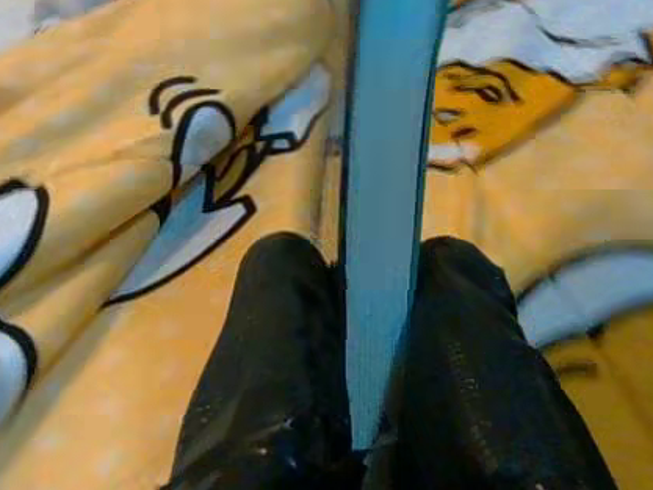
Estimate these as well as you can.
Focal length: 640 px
[request] is the book @ (395, 72) further away than 3 centimetres from cam
(yes/no)
[reply] yes
[request] how far away is the surface at (180, 132) from the camera in this shot
[reply] 34.6 centimetres
[request] Depth of the surface at (97, 456) from the viewer?
[reply] 25.9 centimetres
